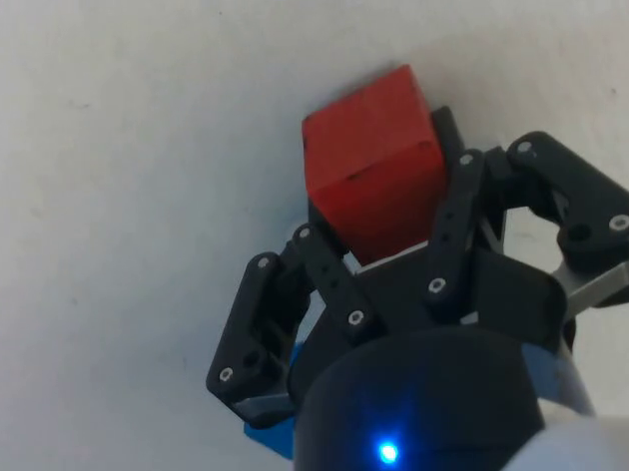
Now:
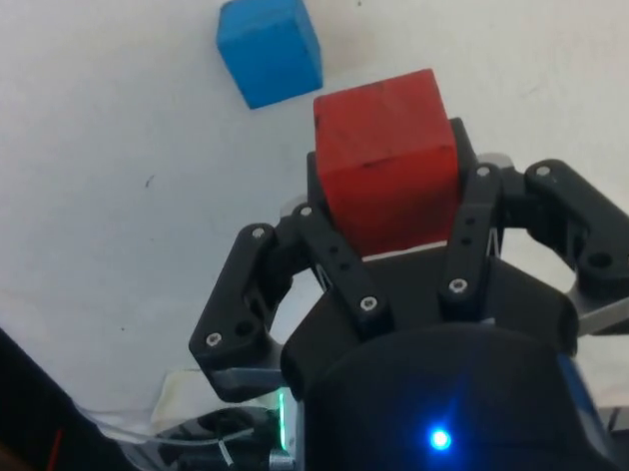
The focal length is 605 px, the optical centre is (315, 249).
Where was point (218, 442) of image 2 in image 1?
out of view
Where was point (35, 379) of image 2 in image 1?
out of view
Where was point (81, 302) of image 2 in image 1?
out of view
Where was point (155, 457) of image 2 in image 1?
out of view
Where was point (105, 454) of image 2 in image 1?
out of view
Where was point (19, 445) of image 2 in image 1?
out of view
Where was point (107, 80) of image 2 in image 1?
[169, 431]
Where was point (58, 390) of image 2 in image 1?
out of view
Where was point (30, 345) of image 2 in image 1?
out of view
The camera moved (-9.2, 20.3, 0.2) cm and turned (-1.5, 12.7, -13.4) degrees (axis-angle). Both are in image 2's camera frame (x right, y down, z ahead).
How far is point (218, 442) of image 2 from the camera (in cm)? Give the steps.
Same point in image 1: out of view, so can't triangulate
Depth ≈ 75.8 cm
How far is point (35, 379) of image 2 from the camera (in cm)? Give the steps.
Same point in image 1: out of view, so can't triangulate
Depth ≈ 97.8 cm
